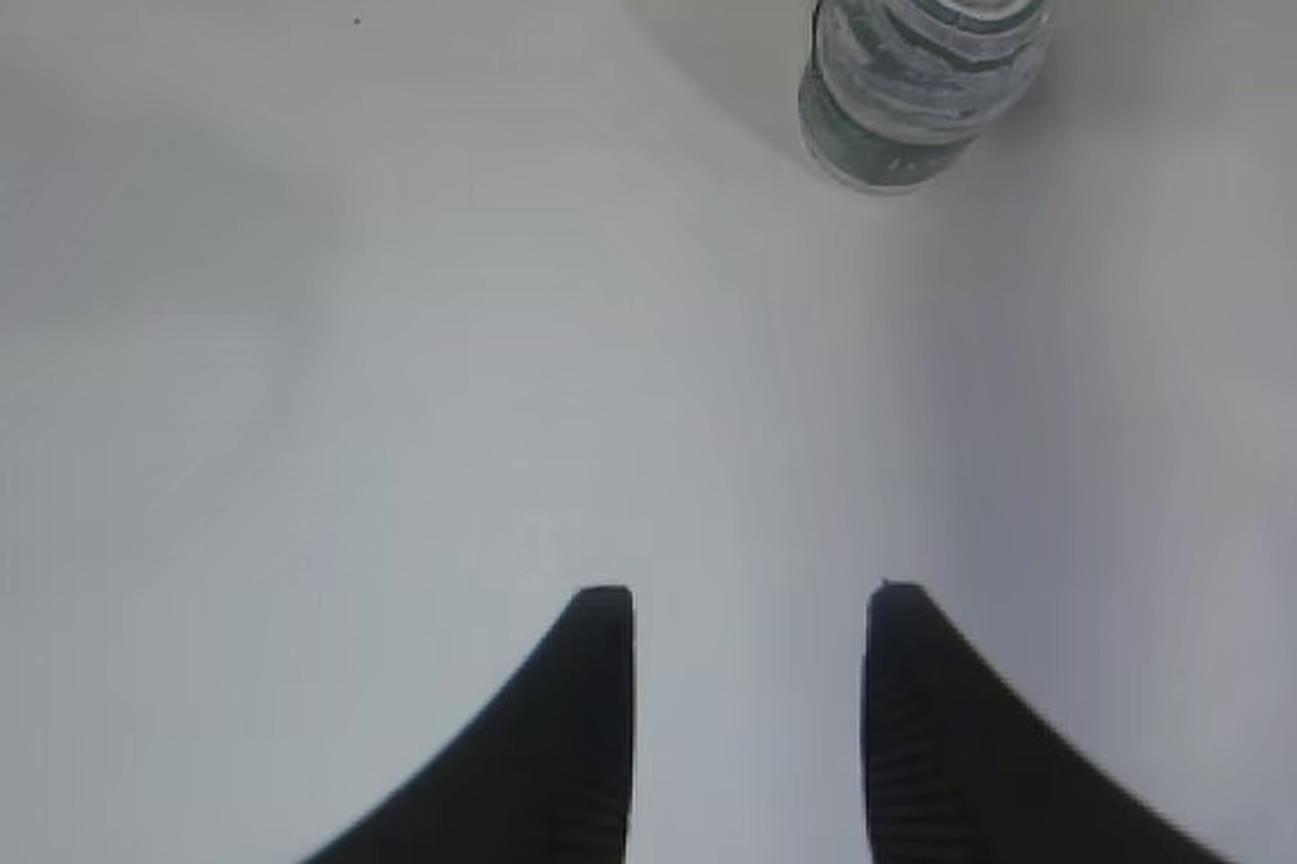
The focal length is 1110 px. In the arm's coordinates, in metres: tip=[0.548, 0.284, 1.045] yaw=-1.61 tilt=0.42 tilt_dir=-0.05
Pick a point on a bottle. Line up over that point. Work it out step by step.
Bottle: pixel (930, 30)
Spot straight below the gripper: (731, 513)
Gap right in the image ≈ 0.043 m
Gap up in the image ≈ 0.122 m
Image right, in the arm's axes = (cos(yaw), sin(yaw)) = (cos(-1.61), sin(-1.61)) = (-0.039, -0.999)
Image up, in the arm's axes = (-sin(yaw), cos(yaw)) = (0.999, -0.039)
Move = gap right × image right + gap up × image up = 0.043 × (-0.039, -0.999) + 0.122 × (0.999, -0.039) = (0.120, -0.048) m
New position = tip + move = (0.548, 0.284) + (0.120, -0.048) = (0.668, 0.236) m
Distance to move = √(0.120² + (-0.048)²) = 0.129 m
Lined up to begin with (within 0.02 m)? 0.129 ≥ 0.02, so no
